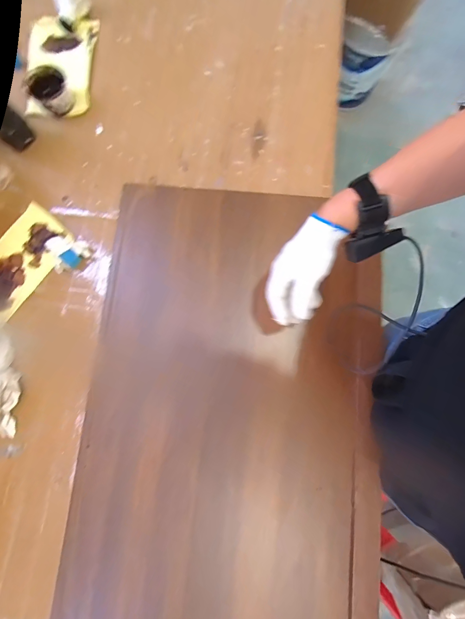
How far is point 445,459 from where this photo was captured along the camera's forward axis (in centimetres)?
33.0

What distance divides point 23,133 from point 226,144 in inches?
16.45

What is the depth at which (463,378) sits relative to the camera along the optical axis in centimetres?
34.2

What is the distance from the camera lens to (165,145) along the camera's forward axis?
2.057 ft

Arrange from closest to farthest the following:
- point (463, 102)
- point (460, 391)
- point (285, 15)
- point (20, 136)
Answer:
point (460, 391), point (20, 136), point (285, 15), point (463, 102)

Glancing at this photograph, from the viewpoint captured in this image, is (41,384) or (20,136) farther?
(20,136)

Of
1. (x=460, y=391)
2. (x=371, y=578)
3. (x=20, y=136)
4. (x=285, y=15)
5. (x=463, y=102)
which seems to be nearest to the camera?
(x=460, y=391)

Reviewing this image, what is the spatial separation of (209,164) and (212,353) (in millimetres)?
386

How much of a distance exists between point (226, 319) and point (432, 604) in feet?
2.596

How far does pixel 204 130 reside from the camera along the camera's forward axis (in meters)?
0.629

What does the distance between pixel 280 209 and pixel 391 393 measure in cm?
38.4

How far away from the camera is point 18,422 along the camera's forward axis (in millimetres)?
537

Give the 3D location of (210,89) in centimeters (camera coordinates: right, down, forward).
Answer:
(-4.8, -47.8, 65.0)

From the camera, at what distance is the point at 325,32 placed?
0.682 meters

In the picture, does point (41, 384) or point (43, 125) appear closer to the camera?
point (41, 384)

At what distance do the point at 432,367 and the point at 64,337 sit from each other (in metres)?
0.590

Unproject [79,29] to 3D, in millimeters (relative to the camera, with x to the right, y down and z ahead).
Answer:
(-351, -642, 688)

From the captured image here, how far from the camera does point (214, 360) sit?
22.51 inches

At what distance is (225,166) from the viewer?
617 mm

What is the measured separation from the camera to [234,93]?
2.141ft

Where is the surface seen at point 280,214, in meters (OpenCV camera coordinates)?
(0.095, -0.186, 0.590)

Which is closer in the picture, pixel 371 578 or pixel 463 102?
pixel 371 578

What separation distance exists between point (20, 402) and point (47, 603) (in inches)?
13.15
